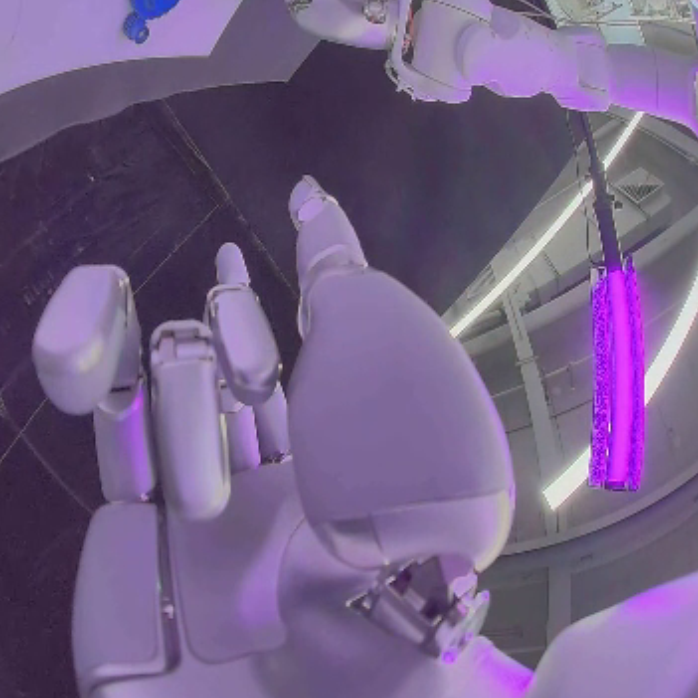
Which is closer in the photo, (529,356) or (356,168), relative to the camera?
(356,168)

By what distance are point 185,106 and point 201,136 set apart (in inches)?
4.28

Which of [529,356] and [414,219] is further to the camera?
[529,356]

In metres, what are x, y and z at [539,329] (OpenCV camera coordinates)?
(1.997, -0.099, 2.457)

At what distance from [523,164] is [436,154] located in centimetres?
53.8

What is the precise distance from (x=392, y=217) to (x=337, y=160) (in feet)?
0.950

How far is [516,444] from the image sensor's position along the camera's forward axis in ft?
7.803

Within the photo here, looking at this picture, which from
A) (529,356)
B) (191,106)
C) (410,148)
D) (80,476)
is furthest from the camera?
(529,356)

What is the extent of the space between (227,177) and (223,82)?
0.496 metres

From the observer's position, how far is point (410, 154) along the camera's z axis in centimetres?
91.6

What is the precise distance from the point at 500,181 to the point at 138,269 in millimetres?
1450

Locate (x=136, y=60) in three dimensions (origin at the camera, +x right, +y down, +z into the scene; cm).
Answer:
(-21.1, -23.3, 14.7)

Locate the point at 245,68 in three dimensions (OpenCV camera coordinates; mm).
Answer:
(-178, -414, 355)

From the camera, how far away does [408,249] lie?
1.087 m

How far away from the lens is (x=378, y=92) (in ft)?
2.509

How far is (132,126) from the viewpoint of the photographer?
1.708 feet

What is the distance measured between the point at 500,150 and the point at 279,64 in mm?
1040

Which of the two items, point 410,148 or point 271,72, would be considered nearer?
point 271,72

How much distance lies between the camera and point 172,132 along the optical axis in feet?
2.084

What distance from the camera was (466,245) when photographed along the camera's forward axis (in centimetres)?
115.7

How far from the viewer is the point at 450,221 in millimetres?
1085

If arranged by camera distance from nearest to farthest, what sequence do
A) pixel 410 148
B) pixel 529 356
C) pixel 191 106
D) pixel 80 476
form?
1. pixel 80 476
2. pixel 191 106
3. pixel 410 148
4. pixel 529 356

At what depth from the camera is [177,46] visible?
18.2 centimetres
